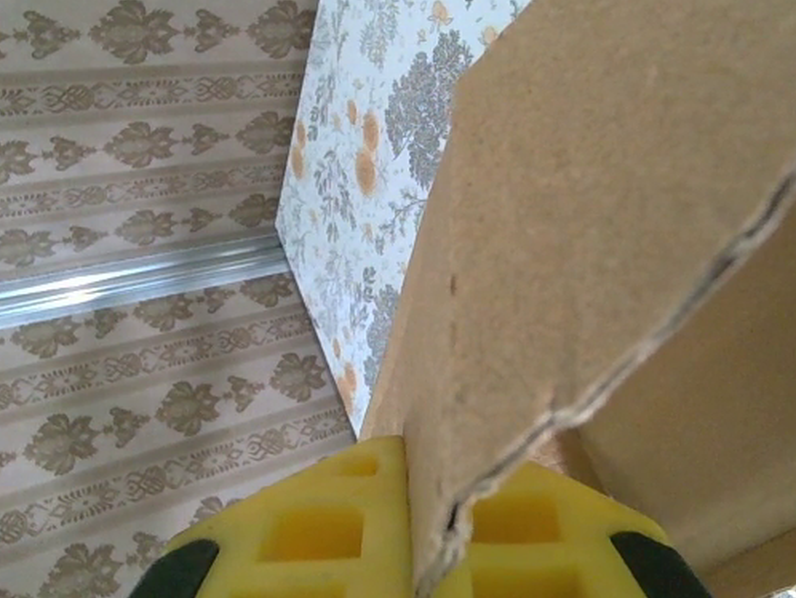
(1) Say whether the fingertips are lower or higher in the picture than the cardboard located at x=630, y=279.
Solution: In the picture, the fingertips appear lower than the cardboard located at x=630, y=279.
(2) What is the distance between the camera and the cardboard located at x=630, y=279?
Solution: The distance from the camera to the cardboard located at x=630, y=279 is 57 millimeters.
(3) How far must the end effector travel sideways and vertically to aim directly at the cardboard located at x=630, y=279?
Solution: Relative to where the gripper currently aims, the cardboard located at x=630, y=279 lies 19 millimeters right and 44 millimeters up.
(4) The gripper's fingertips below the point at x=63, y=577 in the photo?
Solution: No.
